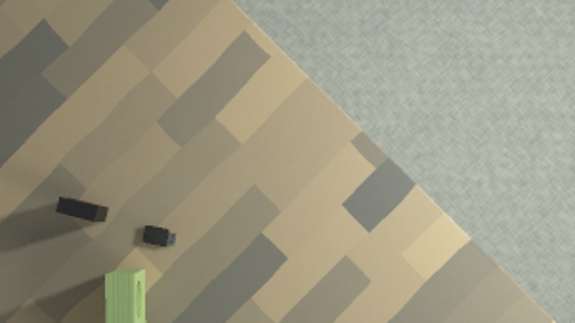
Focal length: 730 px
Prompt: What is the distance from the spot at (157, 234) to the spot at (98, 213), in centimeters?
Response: 7.8

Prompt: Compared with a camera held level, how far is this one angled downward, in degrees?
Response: 84

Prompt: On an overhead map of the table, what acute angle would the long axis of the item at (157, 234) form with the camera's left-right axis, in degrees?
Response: 11

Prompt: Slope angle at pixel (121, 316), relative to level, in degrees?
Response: 0

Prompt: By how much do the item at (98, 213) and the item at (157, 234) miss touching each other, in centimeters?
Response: 4.7

